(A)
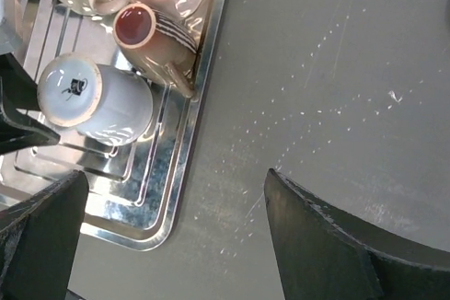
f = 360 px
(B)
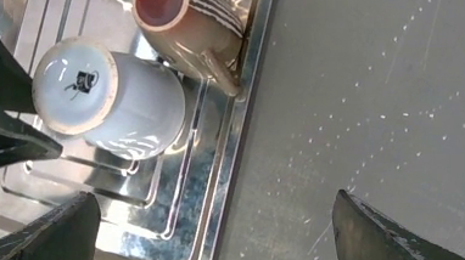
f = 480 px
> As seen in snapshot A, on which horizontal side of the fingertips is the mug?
left
